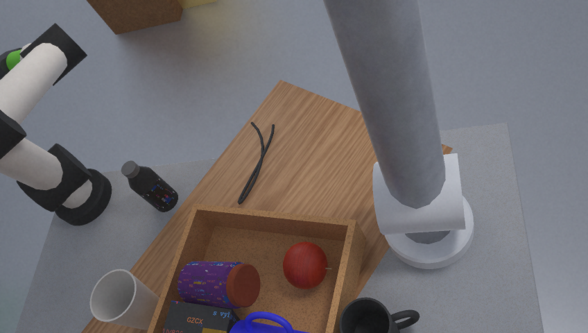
Which is at a greater distance from the camera, the mug @ x=374, y=318 or the bottle @ x=150, y=186? Reply in plain English.
Of the mug @ x=374, y=318 and the bottle @ x=150, y=186, the one with the larger depth is the bottle.
Find the depth of the jar @ x=219, y=284. Report lengths in metres. Reply in plain English.
The camera sees the jar @ x=219, y=284 at a depth of 0.76 metres.
What's the as-the-crow-flies distance from the mug @ x=374, y=318 to the jar @ x=219, y=284? Report lengths in metres. Reply in plain English.
The estimated distance from the jar @ x=219, y=284 to the mug @ x=374, y=318 is 0.24 metres.
What's the distance from my viewpoint to the cup @ x=118, y=298? Report lengths in metres. Reply in plain English.
From the viewpoint of this photo, the cup @ x=118, y=298 is 0.90 metres away.
The surface at x=7, y=232 or the surface at x=548, y=3, farther from camera? Reply in plain English.
Comparing the surface at x=548, y=3 and the surface at x=7, y=232, the more distant object is the surface at x=7, y=232.
From this vantage point, how far off is the surface at x=165, y=268? Report lengths in metres. Reply in plain English.
The camera sees the surface at x=165, y=268 at a depth of 0.96 metres.
Tell me the distance from the viewpoint to the surface at x=207, y=151. Report lengths in metres. Reply in plain English.
The depth at the surface at x=207, y=151 is 2.33 metres.
